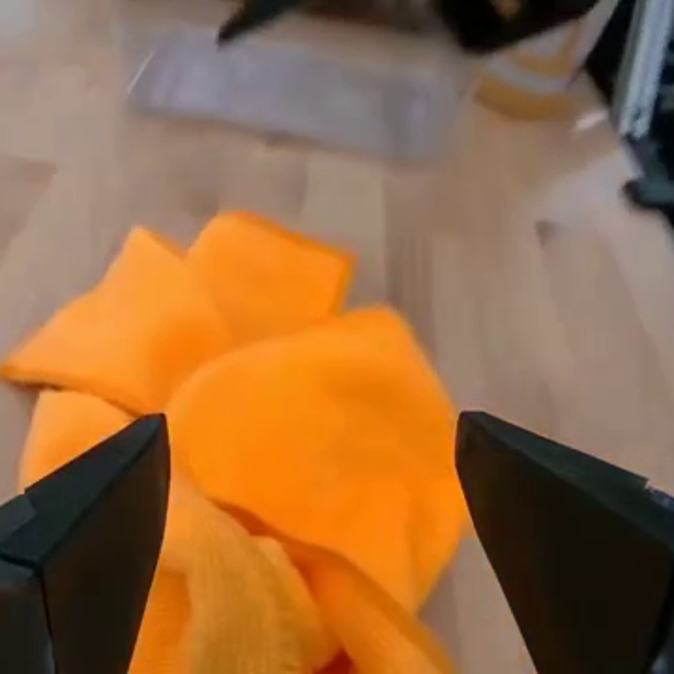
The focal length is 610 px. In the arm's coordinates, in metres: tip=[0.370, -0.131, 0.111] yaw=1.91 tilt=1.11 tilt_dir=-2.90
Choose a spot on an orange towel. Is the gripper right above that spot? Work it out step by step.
Orange towel: at (268, 412)
Where the gripper would land: (247, 590)
Gap right in the image ~ 0.005 m
Gap up in the image ~ 0.054 m
Image right, in the arm's axes = (cos(yaw), sin(yaw)) = (cos(1.91), sin(1.91)) = (-0.333, 0.943)
Image up, in the arm's axes = (-sin(yaw), cos(yaw)) = (-0.943, -0.333)
Move = gap right * image right + gap up * image up = 0.005 * (-0.333, 0.943) + 0.054 * (-0.943, -0.333) = (-0.053, -0.013) m
New position = tip + move = (0.370, -0.131) + (-0.053, -0.013) = (0.317, -0.144) m
Length of the move = sqrt((-0.053)**2 + (-0.013)**2) = 0.055 m
Lined up (within 0.02 m)? 0.055 >= 0.02, so no
